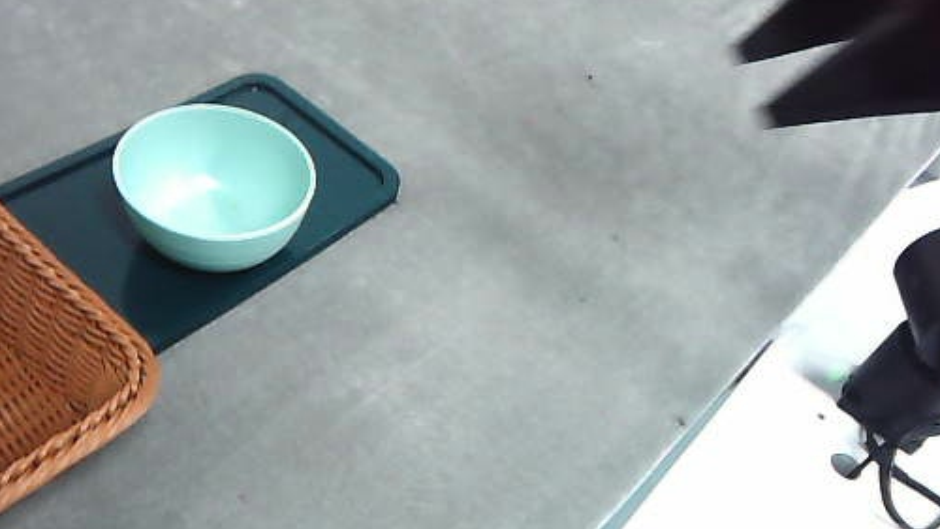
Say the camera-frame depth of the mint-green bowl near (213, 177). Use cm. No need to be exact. 57 centimetres.
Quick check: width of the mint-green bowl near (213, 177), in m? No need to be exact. 0.12 metres.
